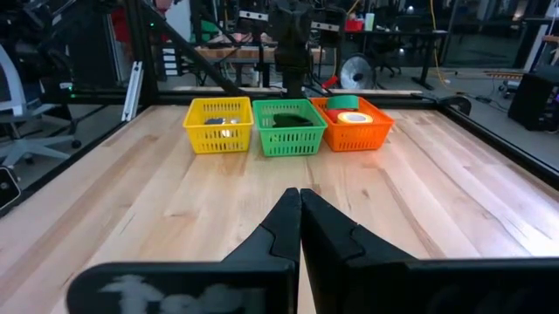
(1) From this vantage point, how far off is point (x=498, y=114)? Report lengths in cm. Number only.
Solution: 309.5
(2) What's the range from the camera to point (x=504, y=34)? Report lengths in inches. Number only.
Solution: 162.3
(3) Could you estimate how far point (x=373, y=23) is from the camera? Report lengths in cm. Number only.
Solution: 365.4
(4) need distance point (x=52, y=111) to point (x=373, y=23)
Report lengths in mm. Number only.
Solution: 3760
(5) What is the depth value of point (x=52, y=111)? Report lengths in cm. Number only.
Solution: 273.2
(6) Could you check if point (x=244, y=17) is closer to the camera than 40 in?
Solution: Yep.
